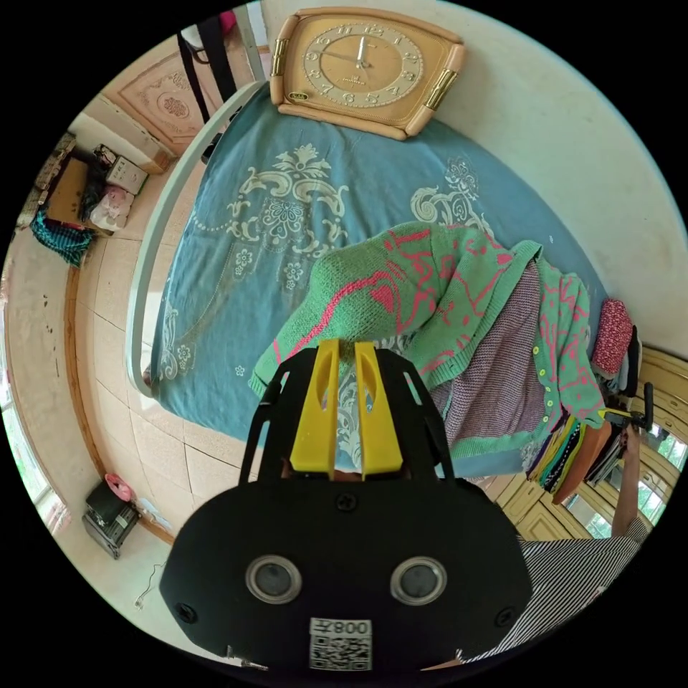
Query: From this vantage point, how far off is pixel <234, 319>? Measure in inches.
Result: 14.0 inches, roughly.
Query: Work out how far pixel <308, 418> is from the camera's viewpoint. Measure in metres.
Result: Somewhere near 0.076 metres.
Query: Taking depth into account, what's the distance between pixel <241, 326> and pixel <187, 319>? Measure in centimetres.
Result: They're about 13.4 centimetres apart.
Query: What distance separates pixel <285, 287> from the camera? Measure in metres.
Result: Roughly 0.359 metres from the viewpoint.
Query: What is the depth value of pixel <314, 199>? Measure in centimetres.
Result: I'd estimate 33.0 centimetres.
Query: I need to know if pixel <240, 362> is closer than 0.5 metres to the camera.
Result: yep
